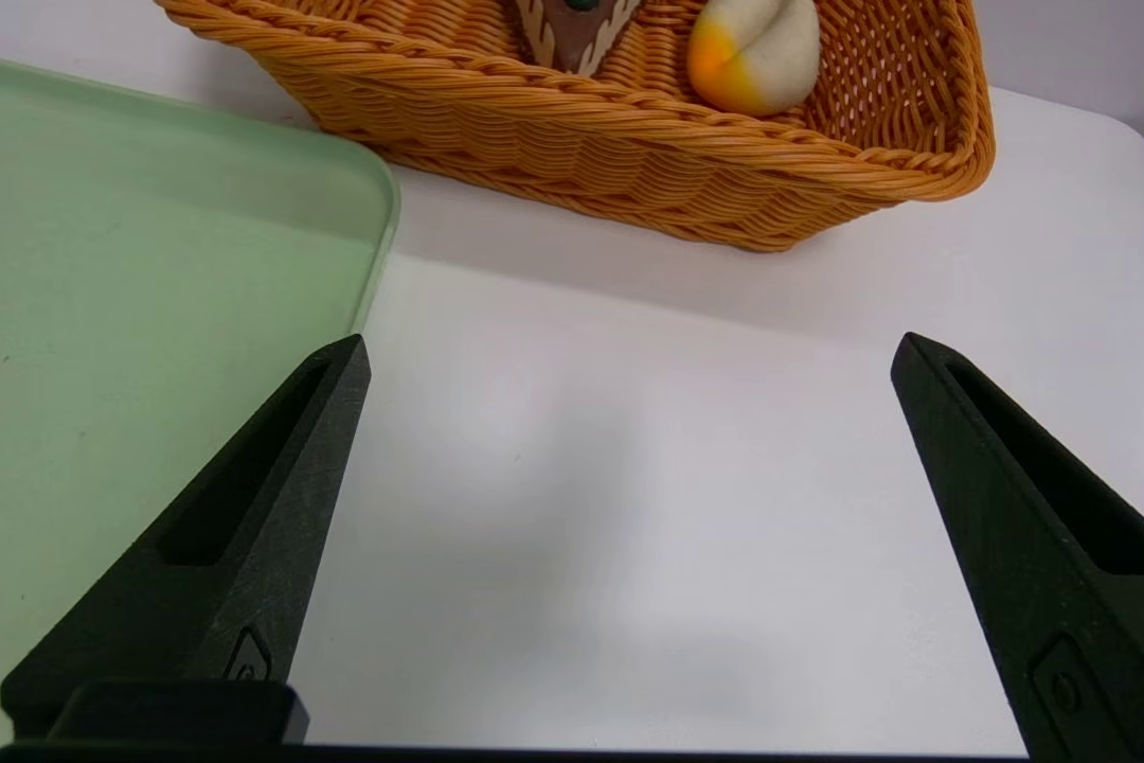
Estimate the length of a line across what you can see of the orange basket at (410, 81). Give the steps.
Actual size ≈ 26.1 cm
Opposite edges: (319, 125), (991, 125)
Size in the image = 991 − 319 = 672 px
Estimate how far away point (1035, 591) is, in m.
0.080
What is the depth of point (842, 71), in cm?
33.5
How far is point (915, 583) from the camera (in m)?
0.260
